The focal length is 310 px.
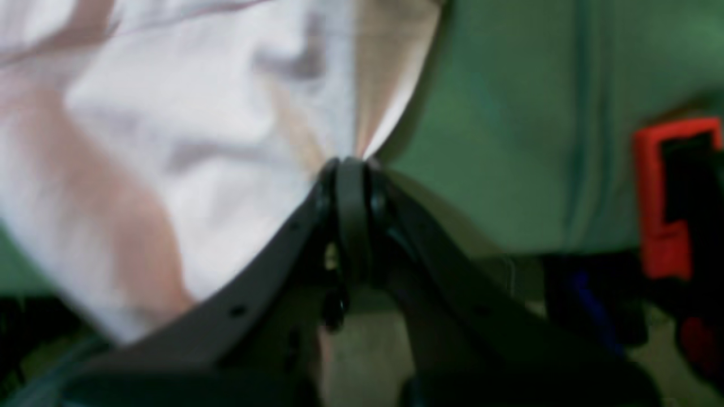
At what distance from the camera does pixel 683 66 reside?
0.316ft

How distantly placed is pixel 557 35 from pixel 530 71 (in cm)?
1.3

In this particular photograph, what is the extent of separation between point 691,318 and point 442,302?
0.345ft

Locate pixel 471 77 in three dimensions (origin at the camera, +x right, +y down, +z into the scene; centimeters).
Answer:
(3.7, -4.3, 10.4)

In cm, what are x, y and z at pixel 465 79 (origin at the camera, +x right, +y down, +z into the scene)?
(3.5, -4.2, 10.5)

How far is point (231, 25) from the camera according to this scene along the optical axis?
4.43 inches

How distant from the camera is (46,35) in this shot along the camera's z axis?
11.8 cm

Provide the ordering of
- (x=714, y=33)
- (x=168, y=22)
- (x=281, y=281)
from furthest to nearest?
(x=168, y=22)
(x=714, y=33)
(x=281, y=281)

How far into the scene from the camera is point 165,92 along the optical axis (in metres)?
0.115

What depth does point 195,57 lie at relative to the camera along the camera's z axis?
0.368 ft

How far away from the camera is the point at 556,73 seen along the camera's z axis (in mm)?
101

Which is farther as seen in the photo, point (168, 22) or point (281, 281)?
point (168, 22)

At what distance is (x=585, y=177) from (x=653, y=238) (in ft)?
0.104

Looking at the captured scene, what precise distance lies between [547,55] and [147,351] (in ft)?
0.424

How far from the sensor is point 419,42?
4.08 inches

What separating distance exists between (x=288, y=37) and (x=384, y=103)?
40mm

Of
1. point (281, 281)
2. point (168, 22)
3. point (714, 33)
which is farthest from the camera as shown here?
point (168, 22)

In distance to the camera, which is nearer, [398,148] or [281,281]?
[281,281]

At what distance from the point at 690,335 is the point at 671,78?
3.42 inches

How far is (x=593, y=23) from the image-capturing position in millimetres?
97

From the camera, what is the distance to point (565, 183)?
10.9cm

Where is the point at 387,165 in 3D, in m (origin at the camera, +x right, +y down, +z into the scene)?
(0.009, -0.014, 0.111)
